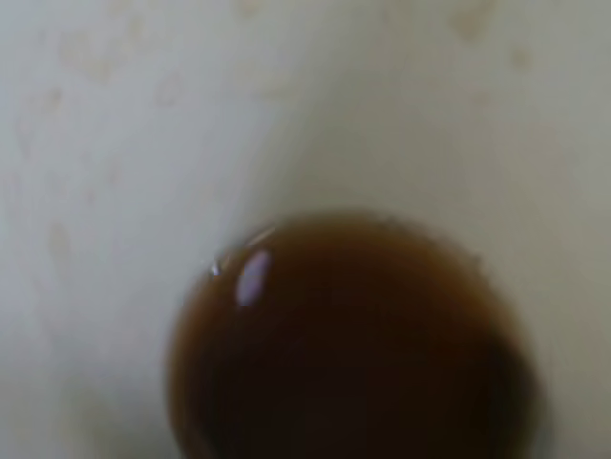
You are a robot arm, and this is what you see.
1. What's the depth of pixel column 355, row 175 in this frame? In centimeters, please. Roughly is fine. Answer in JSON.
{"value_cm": 17}
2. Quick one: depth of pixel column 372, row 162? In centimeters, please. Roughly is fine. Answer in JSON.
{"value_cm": 16}
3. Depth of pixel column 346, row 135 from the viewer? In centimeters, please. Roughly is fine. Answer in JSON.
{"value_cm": 16}
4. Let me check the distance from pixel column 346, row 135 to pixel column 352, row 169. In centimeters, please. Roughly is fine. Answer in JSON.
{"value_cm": 1}
